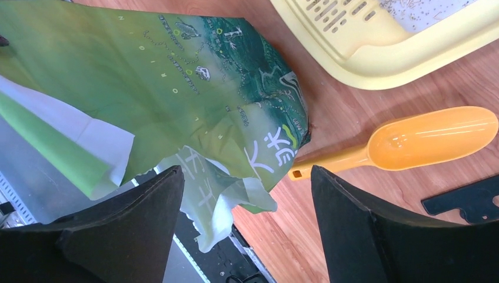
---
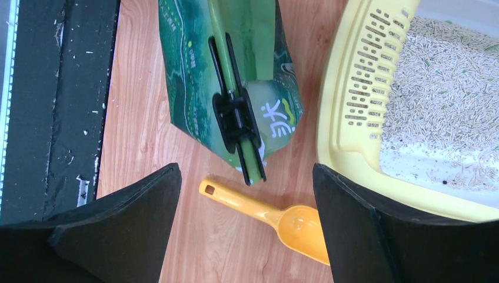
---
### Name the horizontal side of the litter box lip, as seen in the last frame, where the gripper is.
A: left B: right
A: left

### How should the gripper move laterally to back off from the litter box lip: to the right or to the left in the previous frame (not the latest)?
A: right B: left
B: left

